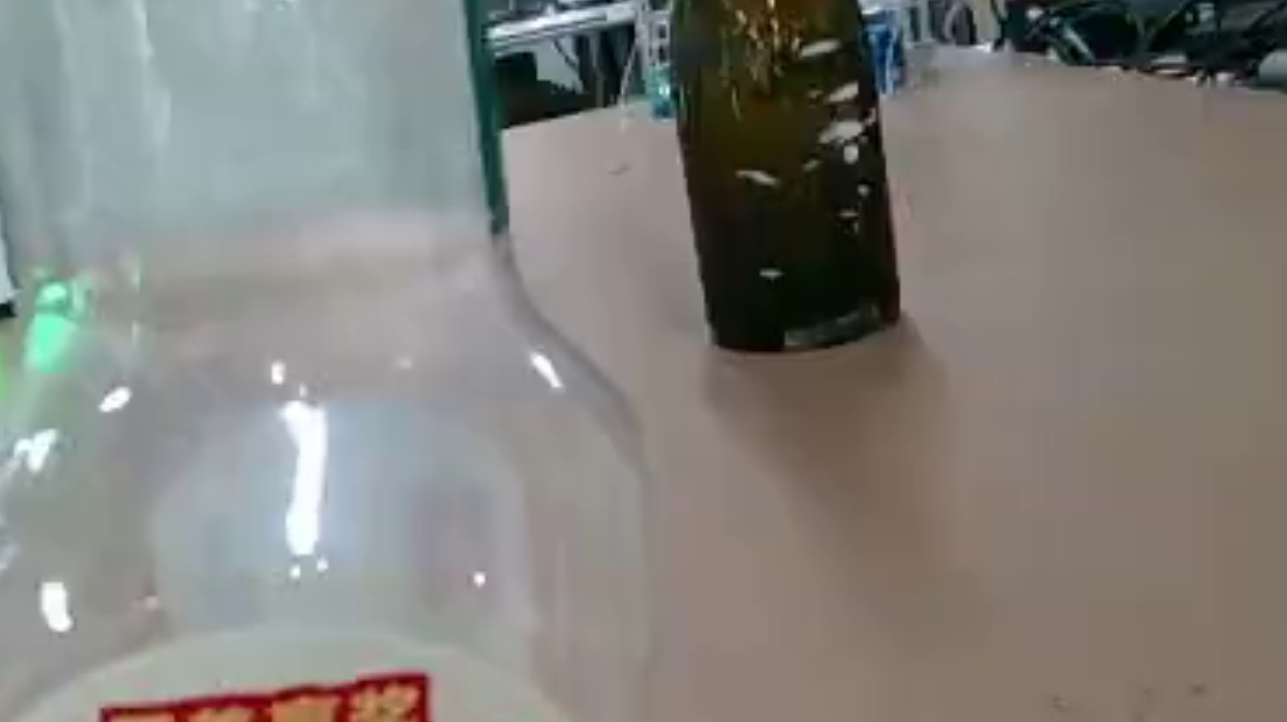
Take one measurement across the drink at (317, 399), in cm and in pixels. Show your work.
Actual span ≈ 4.5 cm
Endpoints: (14, 404), (607, 395)
Span in pixels = √((607 - 14)² + (404 - 395)²) = 593 px
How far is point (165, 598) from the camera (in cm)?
9.1
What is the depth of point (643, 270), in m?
0.78
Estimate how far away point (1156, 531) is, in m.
0.36
